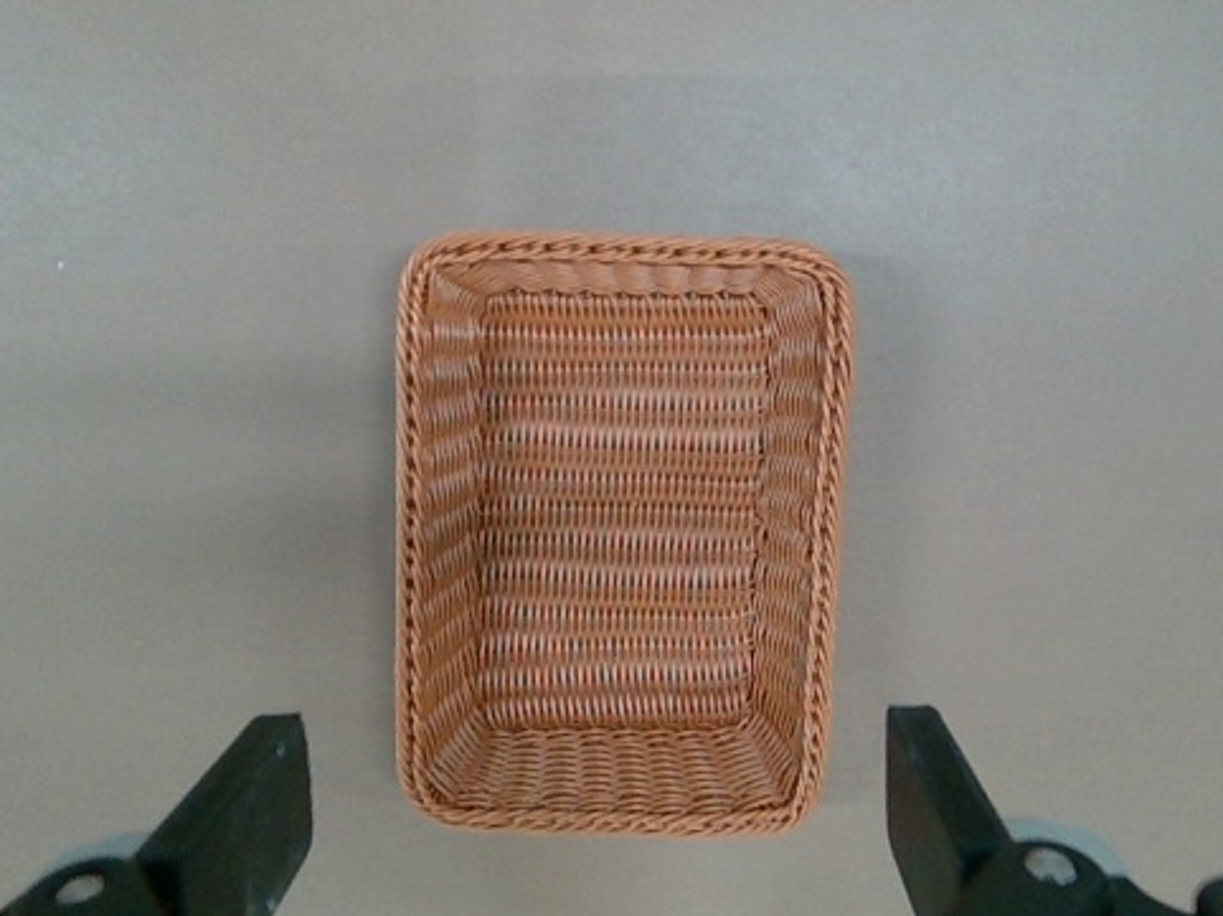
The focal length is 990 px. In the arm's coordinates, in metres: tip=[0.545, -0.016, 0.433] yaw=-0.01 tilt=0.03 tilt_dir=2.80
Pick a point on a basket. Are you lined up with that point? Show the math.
Basket: at (625, 404)
Spot straight below the gripper: (655, 393)
Offset right in the picture ≈ -0.018 m
Offset up in the picture ≈ -0.007 m
Picture right, in the arm's axes = (cos(yaw), sin(yaw)) = (cos(-0.01), sin(-0.01)) = (1.000, -0.010)
Picture up, in the arm's axes = (-sin(yaw), cos(yaw)) = (0.010, 1.000)
Move = offset right × picture right + offset up × picture up = -0.018 × (1.000, -0.010) + (-0.007) × (0.010, 1.000) = (-0.018, -0.007) m
New position = tip + move = (0.545, -0.016) + (-0.018, -0.007) = (0.527, -0.023) m
Length of the move = √((-0.018)² + (-0.007)²) = 0.019 m
Lined up (within 0.02 m)? 0.019 < 0.02, so yes
